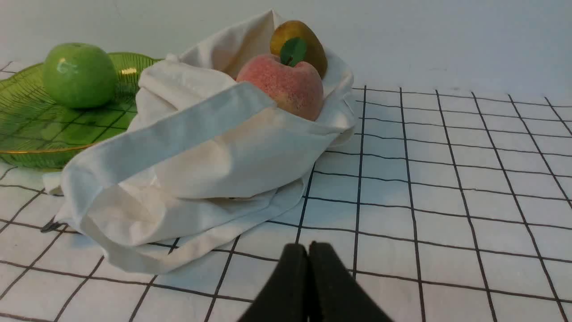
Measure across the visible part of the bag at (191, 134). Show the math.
True span ≈ 15.4 cm
Endpoints: (139, 91), (285, 211)
Span in pixels = √((285 − 139)² + (211 − 91)²) = 189 px
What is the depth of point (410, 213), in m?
0.36
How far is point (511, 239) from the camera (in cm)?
33.8
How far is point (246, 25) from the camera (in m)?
0.41
